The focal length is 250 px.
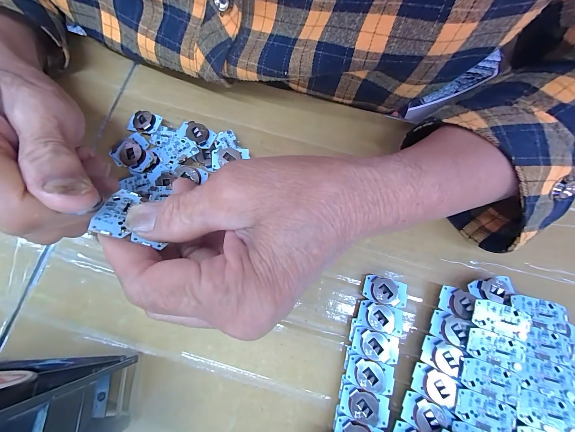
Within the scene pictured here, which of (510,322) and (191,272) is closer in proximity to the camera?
(191,272)

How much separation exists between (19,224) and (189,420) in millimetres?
152

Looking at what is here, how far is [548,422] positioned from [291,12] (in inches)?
11.29

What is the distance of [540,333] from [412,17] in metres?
0.200

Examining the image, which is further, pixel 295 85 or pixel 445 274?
pixel 295 85

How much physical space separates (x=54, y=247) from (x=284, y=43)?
22.2 cm

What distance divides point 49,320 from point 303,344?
0.181 meters

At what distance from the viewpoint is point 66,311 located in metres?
0.177

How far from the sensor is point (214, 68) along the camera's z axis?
0.181 m

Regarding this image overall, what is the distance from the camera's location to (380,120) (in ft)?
0.719

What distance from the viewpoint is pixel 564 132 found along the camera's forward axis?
5.21 inches

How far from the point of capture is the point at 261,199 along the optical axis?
96mm

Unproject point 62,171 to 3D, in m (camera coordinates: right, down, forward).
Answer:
(-0.104, -0.020, 0.113)

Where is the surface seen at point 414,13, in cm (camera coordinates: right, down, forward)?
(6.5, -10.3, 12.5)

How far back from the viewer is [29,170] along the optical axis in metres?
0.108

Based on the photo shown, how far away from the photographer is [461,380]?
15.1 centimetres

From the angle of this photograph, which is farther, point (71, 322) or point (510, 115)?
point (71, 322)

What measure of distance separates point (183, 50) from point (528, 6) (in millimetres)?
205

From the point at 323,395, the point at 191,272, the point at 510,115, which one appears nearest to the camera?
the point at 191,272

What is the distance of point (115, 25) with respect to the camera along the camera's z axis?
19.9 cm

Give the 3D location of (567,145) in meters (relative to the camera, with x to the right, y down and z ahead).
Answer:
(0.151, -0.038, 0.133)

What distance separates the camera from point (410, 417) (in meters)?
0.152

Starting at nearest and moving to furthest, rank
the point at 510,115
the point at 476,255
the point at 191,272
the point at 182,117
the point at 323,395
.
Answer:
the point at 191,272, the point at 510,115, the point at 323,395, the point at 476,255, the point at 182,117
